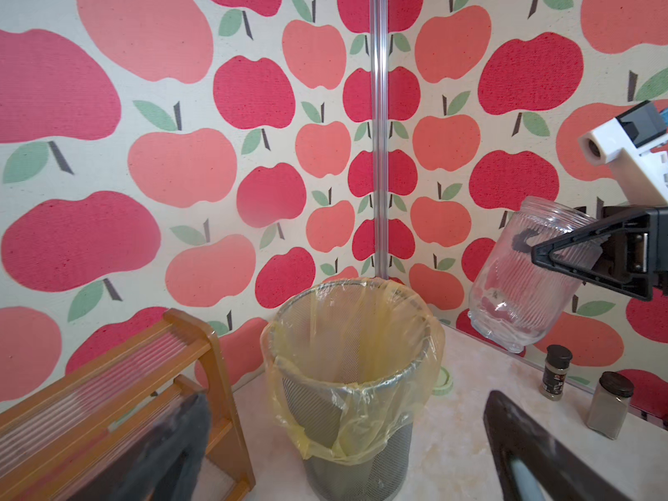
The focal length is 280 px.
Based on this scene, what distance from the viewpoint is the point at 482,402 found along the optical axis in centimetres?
57.7

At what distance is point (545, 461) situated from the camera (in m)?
0.066

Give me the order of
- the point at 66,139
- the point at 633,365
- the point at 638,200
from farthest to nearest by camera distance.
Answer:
the point at 633,365, the point at 66,139, the point at 638,200

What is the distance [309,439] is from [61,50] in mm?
600

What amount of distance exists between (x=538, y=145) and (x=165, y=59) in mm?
729

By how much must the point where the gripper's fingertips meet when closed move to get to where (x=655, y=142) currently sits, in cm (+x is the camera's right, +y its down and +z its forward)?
(24.1, -12.6, 10.4)

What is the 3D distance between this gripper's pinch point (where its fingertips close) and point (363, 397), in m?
0.231

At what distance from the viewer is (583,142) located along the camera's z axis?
0.236 metres

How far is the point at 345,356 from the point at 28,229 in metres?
0.523

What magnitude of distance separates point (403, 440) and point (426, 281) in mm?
556

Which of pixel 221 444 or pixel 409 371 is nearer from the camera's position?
pixel 409 371

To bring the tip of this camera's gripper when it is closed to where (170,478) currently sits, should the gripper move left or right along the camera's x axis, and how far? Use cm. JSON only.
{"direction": "left", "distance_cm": 5.1}

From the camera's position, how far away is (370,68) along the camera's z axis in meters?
0.788

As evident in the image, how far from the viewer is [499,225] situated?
26.45 inches

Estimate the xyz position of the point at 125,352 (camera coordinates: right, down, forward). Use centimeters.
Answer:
(-25.3, 11.7, 35.8)

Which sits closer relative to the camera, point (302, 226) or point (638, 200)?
point (638, 200)

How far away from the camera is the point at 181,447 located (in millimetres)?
82

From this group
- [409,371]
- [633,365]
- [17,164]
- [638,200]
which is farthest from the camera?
[633,365]

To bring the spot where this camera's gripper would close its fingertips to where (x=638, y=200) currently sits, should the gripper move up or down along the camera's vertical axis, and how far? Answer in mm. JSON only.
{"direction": "up", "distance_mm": 88}

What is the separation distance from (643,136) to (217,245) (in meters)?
0.633

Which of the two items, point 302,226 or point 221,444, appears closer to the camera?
point 221,444

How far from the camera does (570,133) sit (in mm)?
523

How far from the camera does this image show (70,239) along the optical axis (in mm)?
447

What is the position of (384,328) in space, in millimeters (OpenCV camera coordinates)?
(86, 122, 469)

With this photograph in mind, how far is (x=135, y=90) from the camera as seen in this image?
1.536 feet

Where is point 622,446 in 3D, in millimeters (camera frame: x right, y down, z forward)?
(511, 324, 474)

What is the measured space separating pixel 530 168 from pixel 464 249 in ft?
0.814
